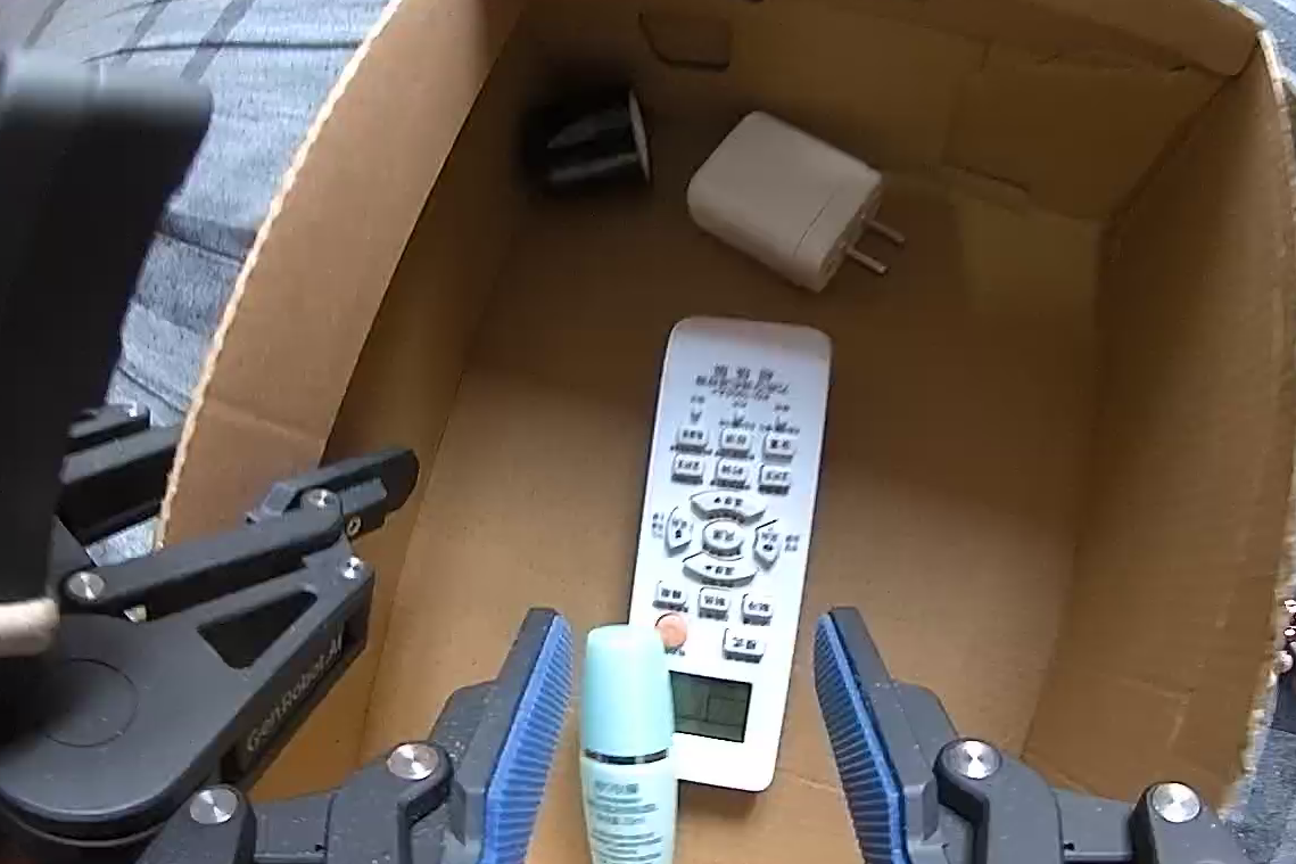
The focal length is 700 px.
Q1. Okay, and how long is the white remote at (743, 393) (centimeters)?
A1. I make the white remote at (743, 393) about 13.3 centimeters.

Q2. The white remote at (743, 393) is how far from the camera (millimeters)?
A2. Looks like 194 millimeters.

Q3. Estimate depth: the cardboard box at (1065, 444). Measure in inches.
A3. Looks like 7.9 inches.

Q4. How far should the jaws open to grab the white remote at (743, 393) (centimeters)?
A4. I'd put it at 4.6 centimeters.

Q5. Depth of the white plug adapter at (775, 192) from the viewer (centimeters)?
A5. It's 20.3 centimeters away.

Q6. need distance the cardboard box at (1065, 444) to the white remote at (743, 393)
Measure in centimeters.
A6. The distance is about 10.6 centimeters.

